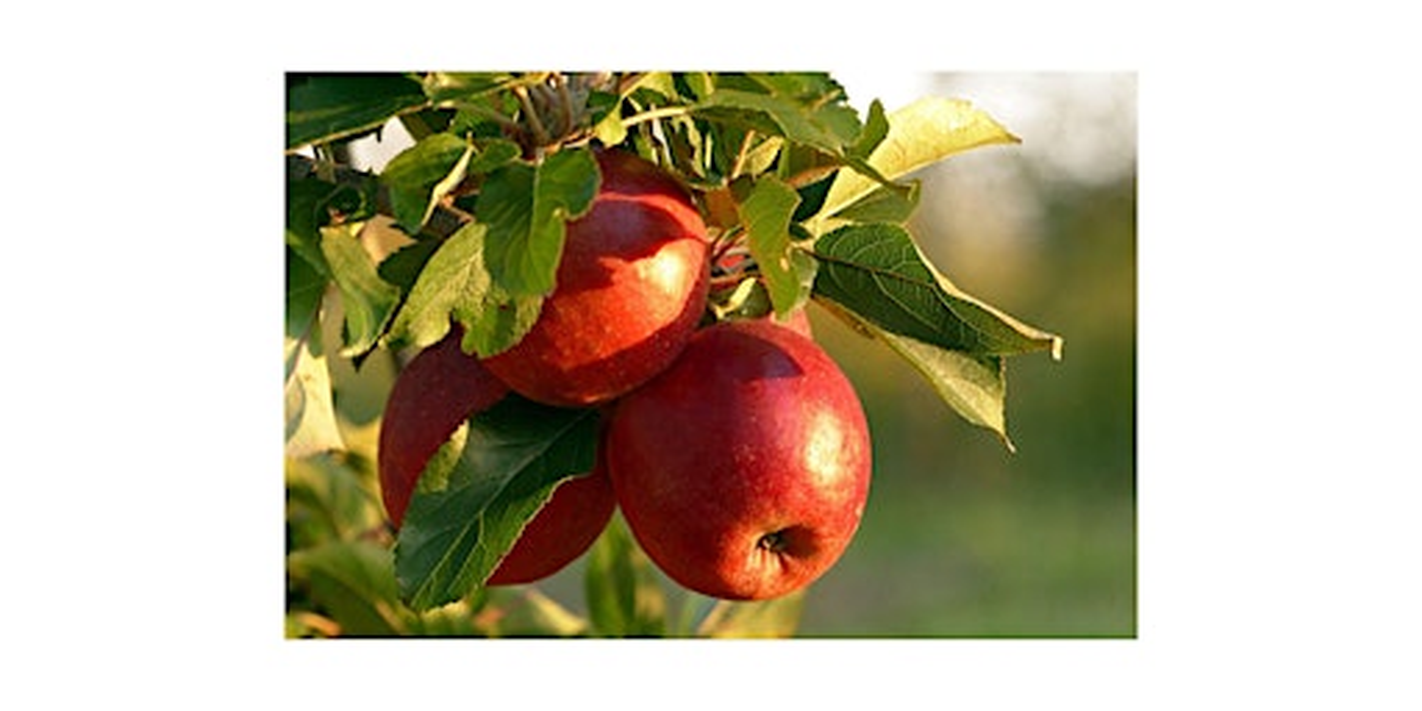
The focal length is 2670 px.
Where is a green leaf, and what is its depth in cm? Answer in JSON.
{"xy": [915, 295], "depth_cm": 73.6}
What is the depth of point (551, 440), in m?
0.727
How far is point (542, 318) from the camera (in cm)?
69.4
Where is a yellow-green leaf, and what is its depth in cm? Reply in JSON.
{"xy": [917, 145], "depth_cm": 77.1}
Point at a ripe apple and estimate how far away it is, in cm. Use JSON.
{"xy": [742, 462], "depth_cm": 71.7}
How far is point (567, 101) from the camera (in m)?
0.697
